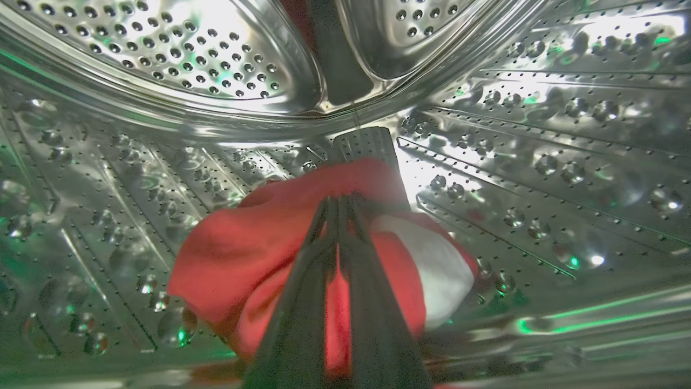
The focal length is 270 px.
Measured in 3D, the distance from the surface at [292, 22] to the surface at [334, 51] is 0.051 m.
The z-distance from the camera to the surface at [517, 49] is 0.261 m.
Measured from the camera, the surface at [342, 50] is 0.283 m away.
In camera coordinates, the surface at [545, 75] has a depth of 0.242 m.
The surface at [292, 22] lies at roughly 0.253 m from the camera.
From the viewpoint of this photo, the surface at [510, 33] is 0.262 m away.
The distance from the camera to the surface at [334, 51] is 0.283 m.
